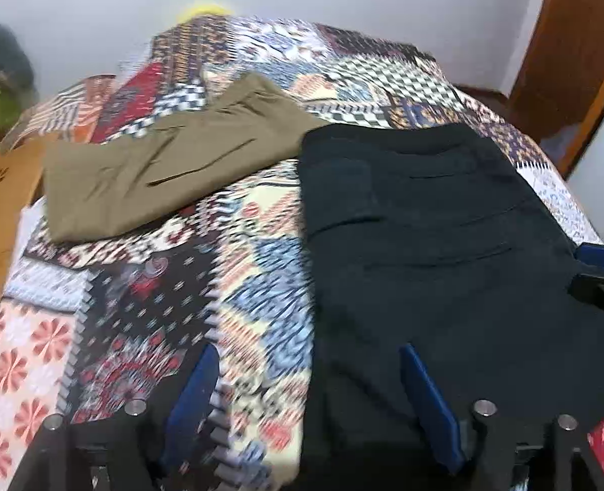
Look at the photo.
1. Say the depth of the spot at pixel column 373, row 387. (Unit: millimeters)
123
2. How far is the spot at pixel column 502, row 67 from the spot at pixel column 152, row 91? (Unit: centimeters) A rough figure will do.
239
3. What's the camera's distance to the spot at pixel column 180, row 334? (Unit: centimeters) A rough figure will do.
19
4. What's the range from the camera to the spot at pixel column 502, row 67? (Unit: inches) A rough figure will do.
66
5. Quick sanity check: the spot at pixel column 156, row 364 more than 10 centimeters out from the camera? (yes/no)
yes
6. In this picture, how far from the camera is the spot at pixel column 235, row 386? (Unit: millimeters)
150
